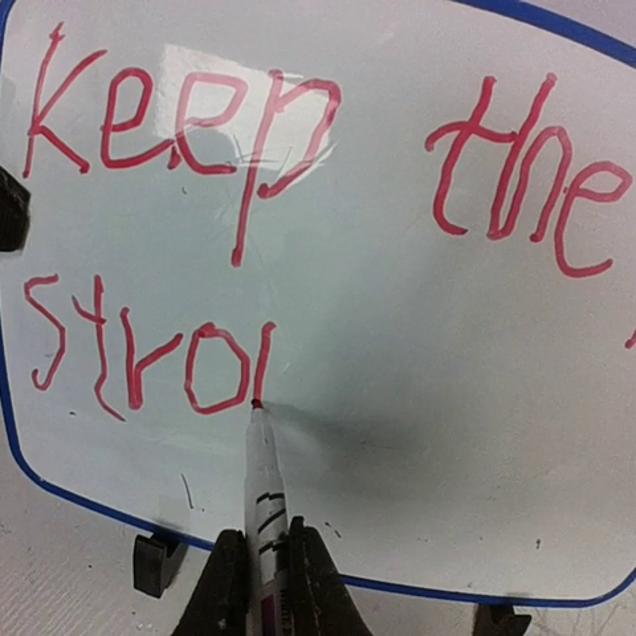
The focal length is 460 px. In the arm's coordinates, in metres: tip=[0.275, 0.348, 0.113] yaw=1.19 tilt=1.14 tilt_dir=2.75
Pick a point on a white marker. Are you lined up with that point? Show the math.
White marker: at (265, 477)
Spot straight below the gripper: (275, 551)
Error right in the picture ≈ -0.001 m
Error up in the picture ≈ 0.020 m
Picture right, in the arm's axes = (cos(yaw), sin(yaw)) = (cos(1.19), sin(1.19)) = (0.372, 0.928)
Picture up, in the arm's axes = (-sin(yaw), cos(yaw)) = (-0.928, 0.372)
Move = error right · picture right + error up · picture up = -0.001 · (0.372, 0.928) + 0.020 · (-0.928, 0.372) = (-0.019, 0.007) m
Goal = tip + move = (0.275, 0.348) + (-0.019, 0.007) = (0.256, 0.355) m
Distance to move = √((-0.019)² + 0.007²) = 0.02025 m
Lined up (within 0.02 m)? 0.02025 ≥ 0.02, so no
